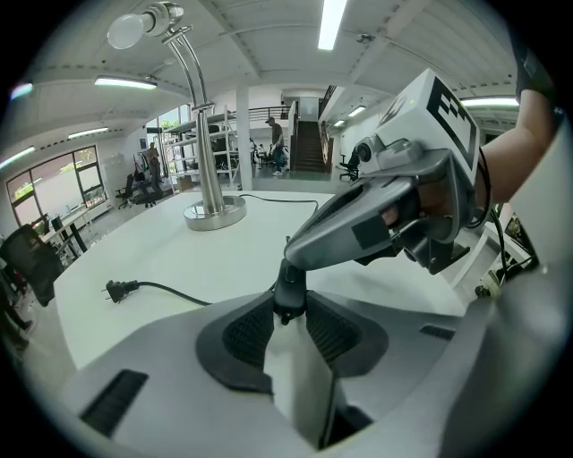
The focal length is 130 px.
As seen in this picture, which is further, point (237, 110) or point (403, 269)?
point (237, 110)

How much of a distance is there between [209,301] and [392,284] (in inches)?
8.73

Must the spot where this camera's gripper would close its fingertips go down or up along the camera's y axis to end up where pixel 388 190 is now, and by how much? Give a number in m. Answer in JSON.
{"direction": "up", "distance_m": 0.075}

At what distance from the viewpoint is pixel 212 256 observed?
7.42 inches

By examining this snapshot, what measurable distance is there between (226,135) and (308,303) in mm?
3092

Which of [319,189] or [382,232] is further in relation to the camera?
[319,189]

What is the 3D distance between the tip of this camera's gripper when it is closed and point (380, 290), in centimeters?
11.2

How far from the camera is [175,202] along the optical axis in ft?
1.363

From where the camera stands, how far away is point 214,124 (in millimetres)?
2421

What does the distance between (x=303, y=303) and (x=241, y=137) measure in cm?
342.1

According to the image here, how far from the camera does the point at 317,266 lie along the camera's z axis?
0.319 feet

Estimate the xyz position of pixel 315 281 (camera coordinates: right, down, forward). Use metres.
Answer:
(0.034, 0.065, 0.155)

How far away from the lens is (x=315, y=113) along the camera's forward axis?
3.676 meters

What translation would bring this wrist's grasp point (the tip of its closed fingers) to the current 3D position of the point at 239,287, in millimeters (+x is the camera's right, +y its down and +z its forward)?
(-64, 17, 35)

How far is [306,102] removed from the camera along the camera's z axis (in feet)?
11.488

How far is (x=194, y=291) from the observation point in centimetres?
13.4

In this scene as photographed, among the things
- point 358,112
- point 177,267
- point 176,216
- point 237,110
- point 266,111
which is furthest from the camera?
point 266,111

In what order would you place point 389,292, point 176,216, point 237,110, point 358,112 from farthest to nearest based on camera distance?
point 358,112
point 237,110
point 176,216
point 389,292

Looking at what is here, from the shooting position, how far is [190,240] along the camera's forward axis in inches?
8.74

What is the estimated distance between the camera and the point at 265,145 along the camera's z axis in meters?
3.789

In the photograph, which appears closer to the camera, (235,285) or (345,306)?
(345,306)

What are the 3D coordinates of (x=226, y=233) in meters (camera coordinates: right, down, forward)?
(-0.115, 0.012, 0.243)

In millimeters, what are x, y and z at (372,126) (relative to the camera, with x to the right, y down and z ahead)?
(2353, -2835, 2893)

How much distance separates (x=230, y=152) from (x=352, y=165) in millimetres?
3178

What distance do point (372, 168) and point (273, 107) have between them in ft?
16.773

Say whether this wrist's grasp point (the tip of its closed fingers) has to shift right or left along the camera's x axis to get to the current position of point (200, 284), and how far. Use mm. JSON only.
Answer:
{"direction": "left", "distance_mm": 116}

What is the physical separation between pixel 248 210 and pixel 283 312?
28.5 cm
